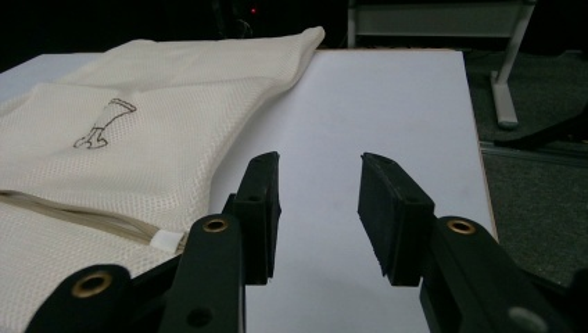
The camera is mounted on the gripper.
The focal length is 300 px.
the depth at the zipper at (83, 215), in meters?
0.240
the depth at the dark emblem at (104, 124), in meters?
0.332
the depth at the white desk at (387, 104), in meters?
0.313
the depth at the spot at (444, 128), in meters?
0.275
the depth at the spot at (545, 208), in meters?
0.964
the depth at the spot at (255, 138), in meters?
0.297
